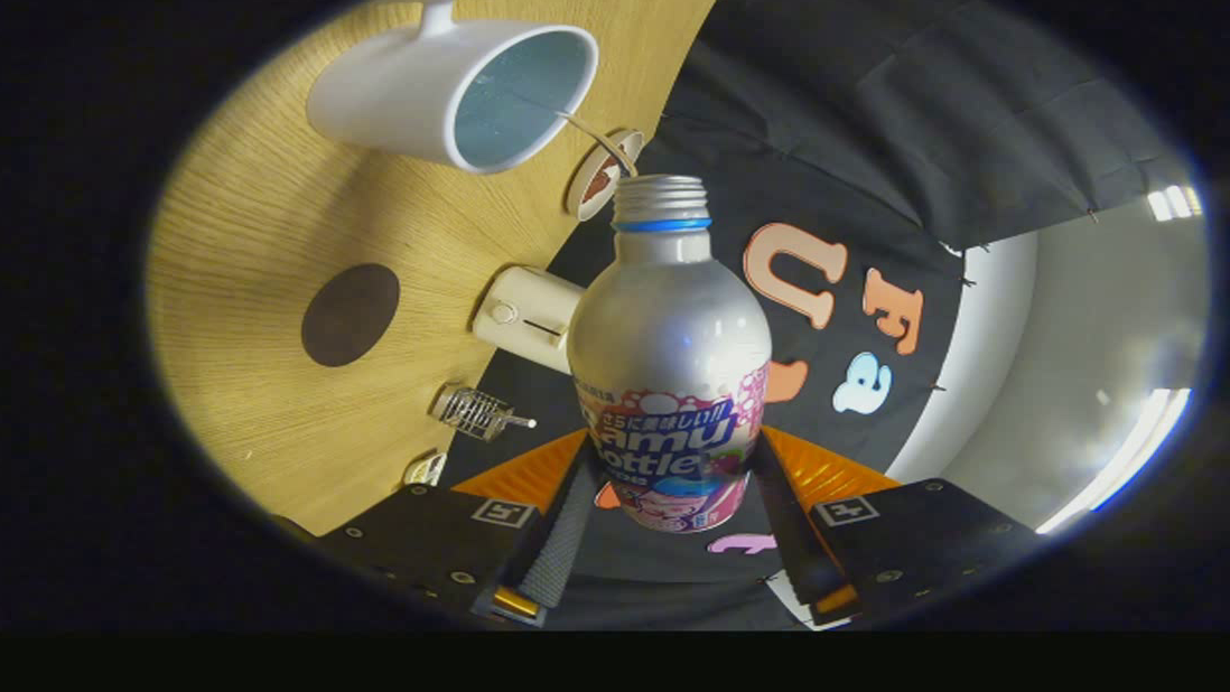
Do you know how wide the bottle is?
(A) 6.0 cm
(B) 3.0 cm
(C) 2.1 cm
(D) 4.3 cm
A
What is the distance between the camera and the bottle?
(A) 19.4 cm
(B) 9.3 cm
B
